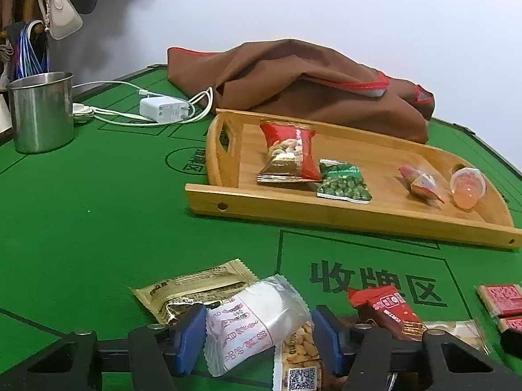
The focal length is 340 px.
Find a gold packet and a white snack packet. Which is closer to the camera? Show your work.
Gold packet: at (192, 290), depth ~ 19.0 cm
White snack packet: at (246, 329), depth ~ 14.7 cm
Comparison: 14.7 < 19.0
Closer: white snack packet
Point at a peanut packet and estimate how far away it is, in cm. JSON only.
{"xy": [299, 369], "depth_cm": 16.1}
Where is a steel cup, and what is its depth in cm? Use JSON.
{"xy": [40, 112], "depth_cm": 31.8}
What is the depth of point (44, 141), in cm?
33.5
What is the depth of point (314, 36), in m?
0.81
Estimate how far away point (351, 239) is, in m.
0.28
